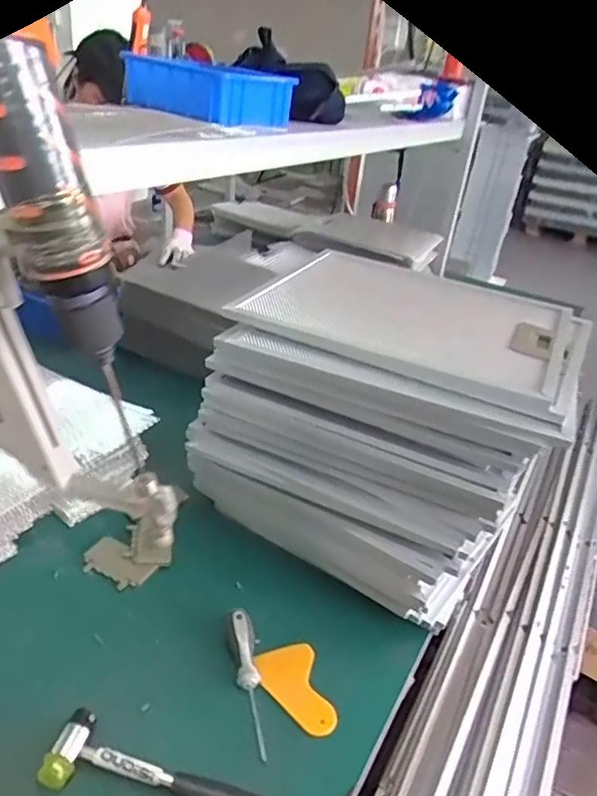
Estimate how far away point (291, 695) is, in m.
0.61
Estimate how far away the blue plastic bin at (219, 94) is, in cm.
97.2
